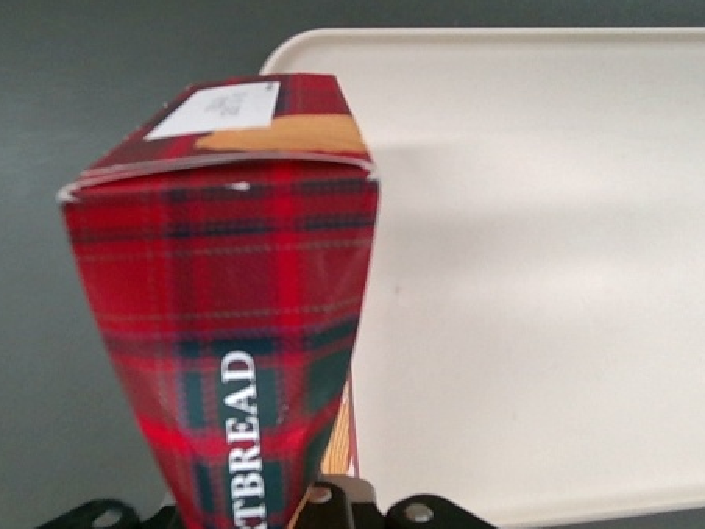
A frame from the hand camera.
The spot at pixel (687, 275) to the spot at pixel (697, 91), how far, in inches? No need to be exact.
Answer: 4 inches
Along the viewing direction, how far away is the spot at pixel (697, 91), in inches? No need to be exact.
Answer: 13 inches
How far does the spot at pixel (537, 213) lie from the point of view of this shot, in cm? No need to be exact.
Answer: 32 centimetres
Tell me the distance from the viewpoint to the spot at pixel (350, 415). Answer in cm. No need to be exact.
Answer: 32 centimetres
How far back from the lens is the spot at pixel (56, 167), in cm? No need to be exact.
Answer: 28 centimetres
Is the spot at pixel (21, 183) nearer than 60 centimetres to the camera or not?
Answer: yep
